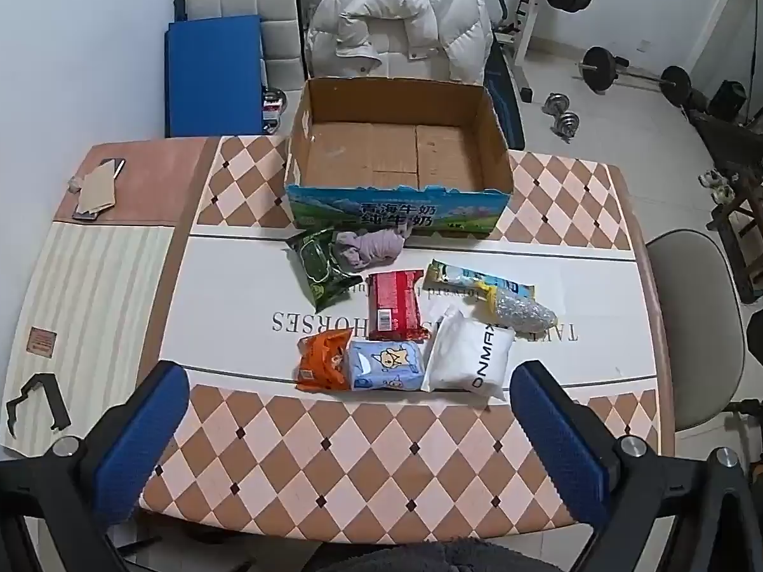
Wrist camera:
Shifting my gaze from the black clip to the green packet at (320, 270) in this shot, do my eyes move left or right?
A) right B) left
A)

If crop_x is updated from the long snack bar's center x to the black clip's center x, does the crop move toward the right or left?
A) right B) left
B)

